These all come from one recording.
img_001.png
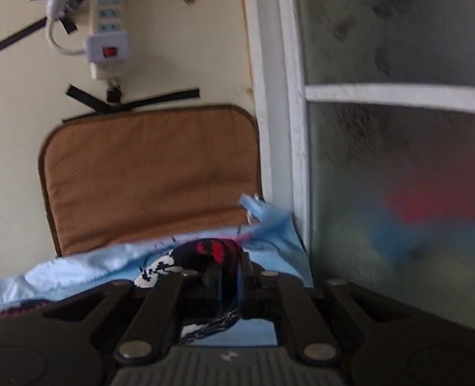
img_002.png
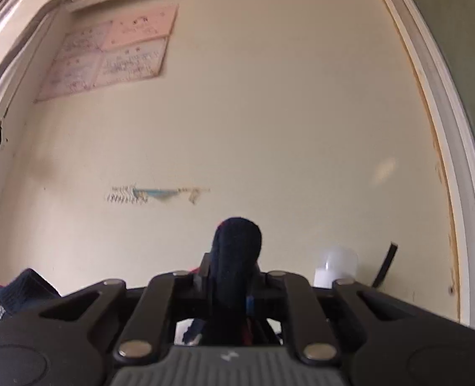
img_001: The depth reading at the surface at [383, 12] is three hundred twenty-four millimetres.
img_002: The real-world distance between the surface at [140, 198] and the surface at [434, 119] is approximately seven hundred eighty-eight millimetres.
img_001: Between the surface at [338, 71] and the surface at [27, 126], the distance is four hundred ninety-two millimetres.
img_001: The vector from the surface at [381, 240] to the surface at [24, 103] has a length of five hundred eighty-nine millimetres.
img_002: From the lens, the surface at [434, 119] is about six hundred fifty-one millimetres away.
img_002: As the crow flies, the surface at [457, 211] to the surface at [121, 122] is nine hundred thirty-one millimetres.
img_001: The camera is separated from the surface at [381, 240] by four hundred twenty millimetres.
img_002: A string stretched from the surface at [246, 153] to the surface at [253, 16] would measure five hundred thirty-two millimetres.
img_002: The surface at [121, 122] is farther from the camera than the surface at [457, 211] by two hundred eighty-nine millimetres.
